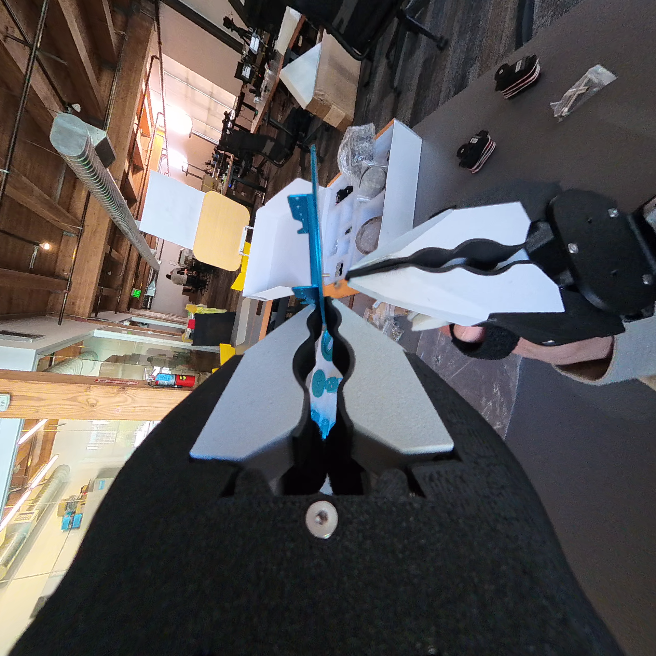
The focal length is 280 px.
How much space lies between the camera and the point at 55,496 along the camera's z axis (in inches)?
135.45

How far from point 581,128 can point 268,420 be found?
0.522m

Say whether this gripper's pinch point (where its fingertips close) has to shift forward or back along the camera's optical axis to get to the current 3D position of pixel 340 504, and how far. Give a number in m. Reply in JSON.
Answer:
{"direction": "back", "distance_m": 0.101}

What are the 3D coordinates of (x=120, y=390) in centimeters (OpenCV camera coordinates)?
(-171.2, 51.5, 227.3)

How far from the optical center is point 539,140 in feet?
1.293

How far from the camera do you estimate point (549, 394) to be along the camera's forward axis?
1.079ft

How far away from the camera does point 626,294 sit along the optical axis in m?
0.133

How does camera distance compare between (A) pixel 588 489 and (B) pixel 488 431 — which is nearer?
(B) pixel 488 431

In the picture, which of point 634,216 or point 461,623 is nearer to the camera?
point 461,623

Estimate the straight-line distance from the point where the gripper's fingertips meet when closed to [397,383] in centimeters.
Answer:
7.9

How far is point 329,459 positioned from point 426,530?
0.555 meters

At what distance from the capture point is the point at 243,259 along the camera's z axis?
1.678 meters

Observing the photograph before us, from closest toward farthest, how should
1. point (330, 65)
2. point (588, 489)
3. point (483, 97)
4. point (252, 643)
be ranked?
1. point (252, 643)
2. point (588, 489)
3. point (483, 97)
4. point (330, 65)

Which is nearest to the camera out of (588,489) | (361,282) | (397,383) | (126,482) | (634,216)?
(126,482)

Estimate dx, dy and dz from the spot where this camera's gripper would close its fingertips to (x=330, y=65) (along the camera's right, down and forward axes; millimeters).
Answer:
(27, -2399, 2380)

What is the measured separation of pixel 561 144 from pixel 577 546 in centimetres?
48.2

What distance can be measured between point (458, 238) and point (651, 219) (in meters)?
0.103

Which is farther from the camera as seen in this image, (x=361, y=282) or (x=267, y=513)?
(x=361, y=282)

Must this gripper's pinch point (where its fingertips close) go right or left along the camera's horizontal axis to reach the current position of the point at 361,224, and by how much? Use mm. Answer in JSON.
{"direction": "right", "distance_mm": 78}

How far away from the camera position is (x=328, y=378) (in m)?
0.730

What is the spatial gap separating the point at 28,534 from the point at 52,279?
3.905 metres

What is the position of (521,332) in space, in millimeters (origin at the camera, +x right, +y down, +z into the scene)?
(89, 2, 127)

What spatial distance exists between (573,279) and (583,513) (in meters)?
0.300

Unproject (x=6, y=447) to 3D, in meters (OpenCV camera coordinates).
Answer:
(-3.592, 1.337, 3.073)

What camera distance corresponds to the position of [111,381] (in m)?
2.361

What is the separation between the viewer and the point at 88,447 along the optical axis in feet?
11.758

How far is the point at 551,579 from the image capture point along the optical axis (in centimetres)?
4.5
